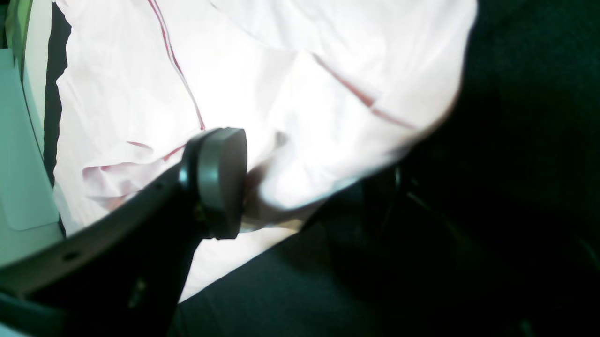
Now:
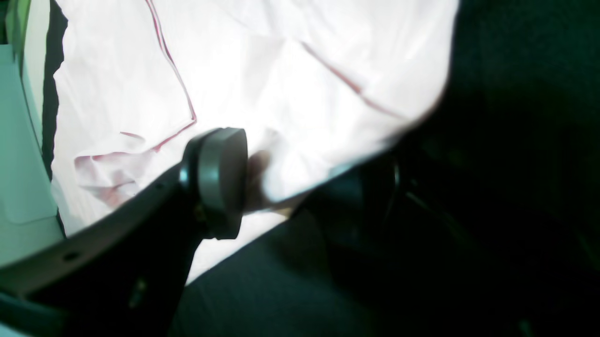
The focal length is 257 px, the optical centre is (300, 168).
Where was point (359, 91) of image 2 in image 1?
[370, 104]
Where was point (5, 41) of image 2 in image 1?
[5, 45]
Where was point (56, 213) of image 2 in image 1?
[58, 219]
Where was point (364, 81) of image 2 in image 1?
[376, 94]
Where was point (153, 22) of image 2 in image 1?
[160, 32]
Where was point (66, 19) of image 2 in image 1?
[70, 26]
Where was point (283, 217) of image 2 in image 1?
[293, 231]
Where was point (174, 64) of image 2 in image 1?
[182, 74]
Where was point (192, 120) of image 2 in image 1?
[201, 131]
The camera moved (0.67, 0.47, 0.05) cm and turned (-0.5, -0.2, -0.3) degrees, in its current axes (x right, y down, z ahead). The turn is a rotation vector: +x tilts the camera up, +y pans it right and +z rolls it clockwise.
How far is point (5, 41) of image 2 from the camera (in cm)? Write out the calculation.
Same point in image 1: (5, 45)
Lens distortion: too large to triangulate
Depth by eye ≈ 71.2 cm
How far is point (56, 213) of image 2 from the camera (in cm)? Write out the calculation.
Same point in image 1: (58, 219)
Lens distortion: small
Without the rotation = (58, 219) rotated by (0.5, 0.2, 0.3) degrees = (60, 215)
Shift in x = 60 - 56 = 4 px, too small to triangulate
Depth by eye ≈ 60.9 cm
